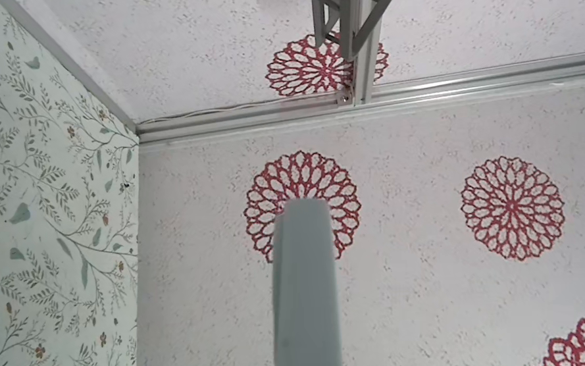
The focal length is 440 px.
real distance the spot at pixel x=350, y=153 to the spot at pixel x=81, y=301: 48.1 cm
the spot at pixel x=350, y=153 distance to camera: 81.2 cm
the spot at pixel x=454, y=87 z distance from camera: 79.2 cm
